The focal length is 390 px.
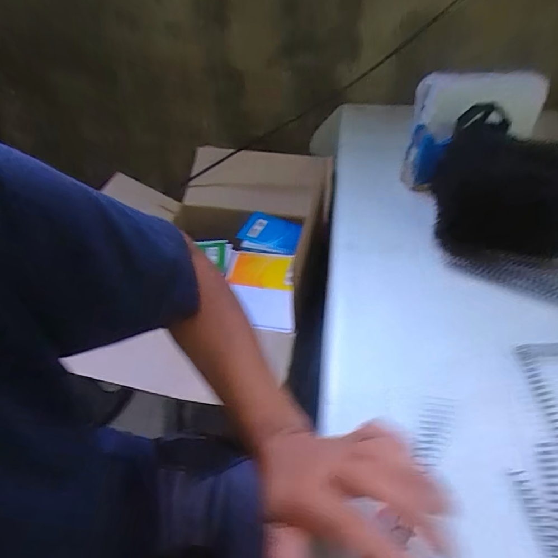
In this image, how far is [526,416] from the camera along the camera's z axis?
35.5cm

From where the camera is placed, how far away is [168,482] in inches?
15.83

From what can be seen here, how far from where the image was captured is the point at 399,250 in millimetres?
526

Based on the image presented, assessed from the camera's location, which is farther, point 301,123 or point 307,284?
point 301,123

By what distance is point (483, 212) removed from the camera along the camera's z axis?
22.49 inches

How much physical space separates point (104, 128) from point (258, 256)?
74.3 cm

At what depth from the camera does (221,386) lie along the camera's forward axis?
33.5 centimetres

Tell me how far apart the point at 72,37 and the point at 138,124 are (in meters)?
0.247

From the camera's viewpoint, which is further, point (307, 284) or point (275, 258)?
point (307, 284)

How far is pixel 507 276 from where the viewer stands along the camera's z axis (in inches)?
18.88

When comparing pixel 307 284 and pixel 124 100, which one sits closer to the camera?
pixel 307 284

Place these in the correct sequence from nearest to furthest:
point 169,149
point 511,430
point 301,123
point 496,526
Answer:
1. point 496,526
2. point 511,430
3. point 301,123
4. point 169,149

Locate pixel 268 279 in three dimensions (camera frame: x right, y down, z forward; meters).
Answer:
(-0.017, 0.000, 0.658)

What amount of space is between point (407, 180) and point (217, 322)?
436 millimetres

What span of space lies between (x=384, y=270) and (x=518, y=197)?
222 mm

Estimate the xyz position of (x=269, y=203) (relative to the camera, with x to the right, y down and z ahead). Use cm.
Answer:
(-1.9, -15.1, 78.4)

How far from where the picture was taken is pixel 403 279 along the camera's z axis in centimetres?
50.8

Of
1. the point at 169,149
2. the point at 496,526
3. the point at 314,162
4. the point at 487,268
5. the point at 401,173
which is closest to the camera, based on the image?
the point at 496,526

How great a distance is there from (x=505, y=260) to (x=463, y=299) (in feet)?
0.302

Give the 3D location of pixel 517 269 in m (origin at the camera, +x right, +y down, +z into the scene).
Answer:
(0.297, -0.012, 0.486)

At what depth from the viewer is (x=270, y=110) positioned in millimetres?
1019

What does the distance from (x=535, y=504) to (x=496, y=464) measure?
35mm

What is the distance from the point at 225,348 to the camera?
343mm
